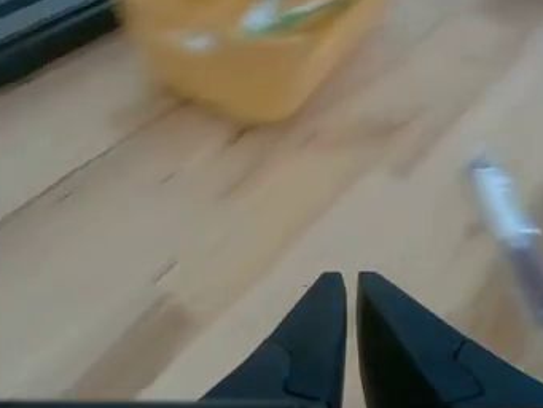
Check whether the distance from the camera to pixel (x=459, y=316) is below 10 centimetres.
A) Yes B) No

B

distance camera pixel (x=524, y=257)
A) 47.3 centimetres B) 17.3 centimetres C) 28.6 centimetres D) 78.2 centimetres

C

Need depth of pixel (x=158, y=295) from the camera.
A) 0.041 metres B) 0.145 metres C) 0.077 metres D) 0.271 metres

D

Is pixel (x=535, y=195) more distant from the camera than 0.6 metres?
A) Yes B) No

B

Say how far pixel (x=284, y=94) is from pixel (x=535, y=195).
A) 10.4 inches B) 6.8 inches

B

